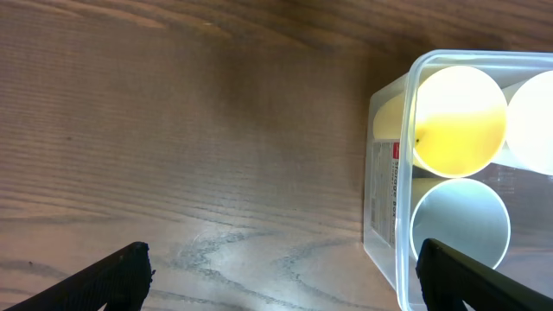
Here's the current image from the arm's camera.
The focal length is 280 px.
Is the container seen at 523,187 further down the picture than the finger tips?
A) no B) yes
A)
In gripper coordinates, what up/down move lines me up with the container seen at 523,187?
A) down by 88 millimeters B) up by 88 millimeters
A)
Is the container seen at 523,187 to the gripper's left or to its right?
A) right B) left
A)
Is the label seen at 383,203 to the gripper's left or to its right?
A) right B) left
A)
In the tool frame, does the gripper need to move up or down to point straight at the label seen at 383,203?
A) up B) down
B)
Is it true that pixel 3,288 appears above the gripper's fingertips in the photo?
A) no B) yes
A)
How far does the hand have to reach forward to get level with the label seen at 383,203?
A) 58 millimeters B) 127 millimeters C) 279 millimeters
B)
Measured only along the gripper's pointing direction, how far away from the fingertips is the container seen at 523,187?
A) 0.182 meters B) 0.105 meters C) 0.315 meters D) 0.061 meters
A)
